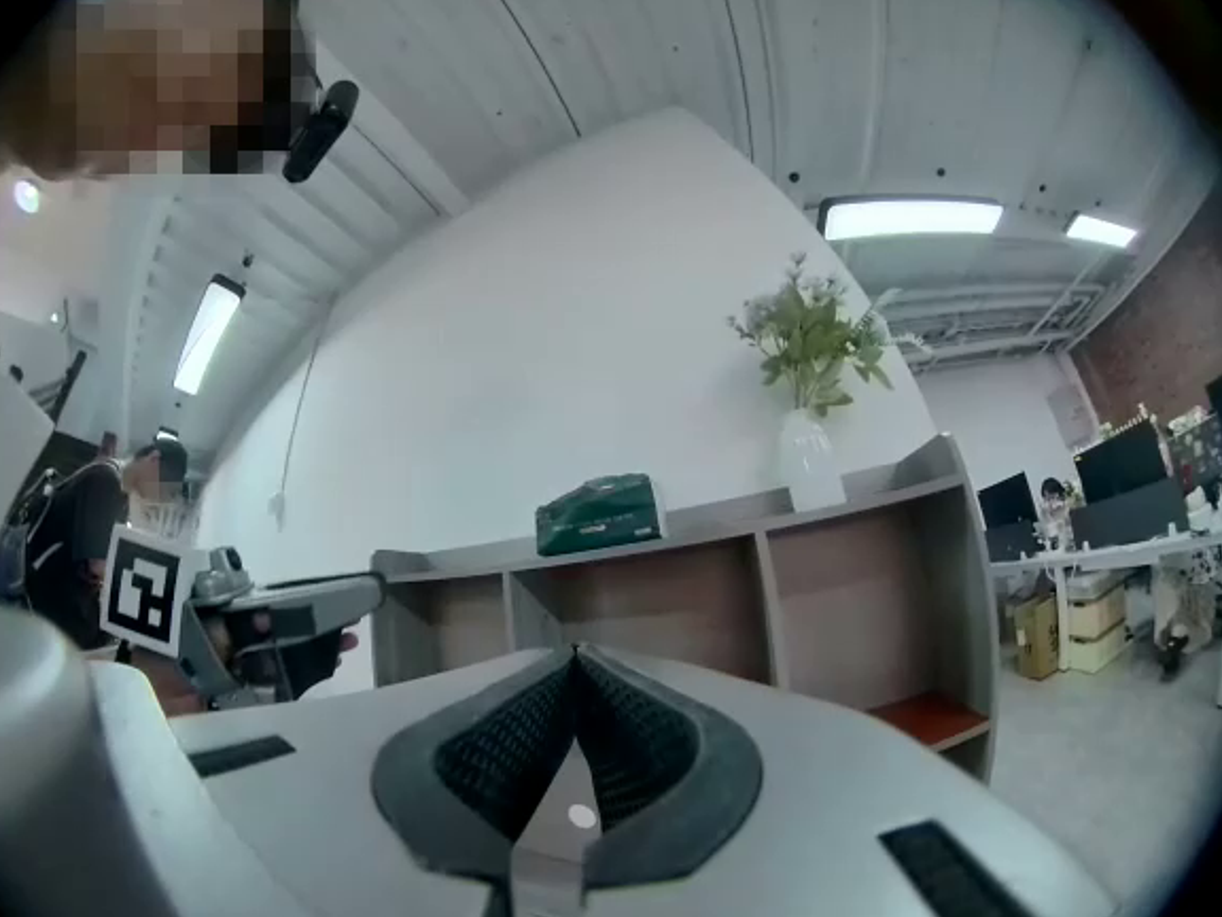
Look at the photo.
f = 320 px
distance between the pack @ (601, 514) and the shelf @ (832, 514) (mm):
264
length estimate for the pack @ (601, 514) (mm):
159
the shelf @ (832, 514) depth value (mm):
292
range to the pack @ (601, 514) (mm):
394
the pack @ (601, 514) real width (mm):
88
